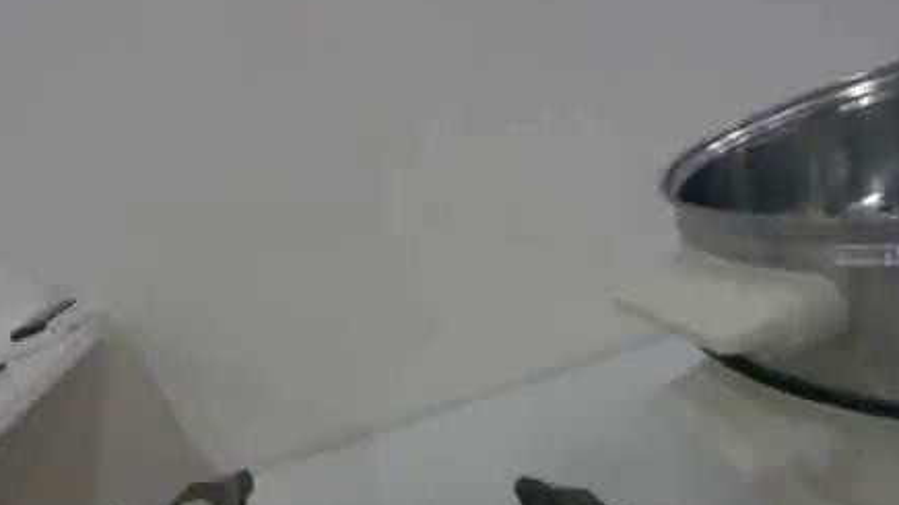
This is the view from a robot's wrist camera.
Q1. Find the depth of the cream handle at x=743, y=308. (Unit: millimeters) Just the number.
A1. 244

